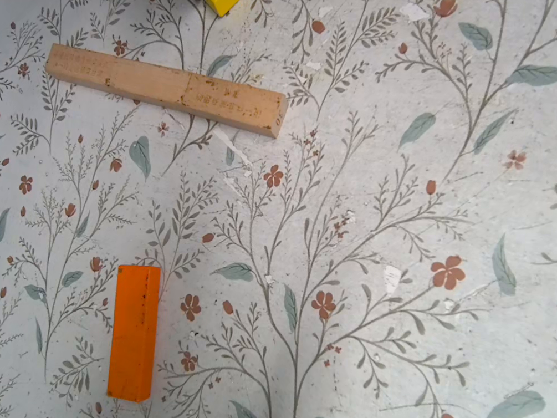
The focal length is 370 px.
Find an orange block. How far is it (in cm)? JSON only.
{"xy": [138, 279], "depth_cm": 26.8}
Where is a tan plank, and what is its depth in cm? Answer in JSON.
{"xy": [249, 108], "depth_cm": 25.2}
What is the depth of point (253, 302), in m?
0.25
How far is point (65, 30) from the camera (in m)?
0.34
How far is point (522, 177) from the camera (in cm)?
20.6
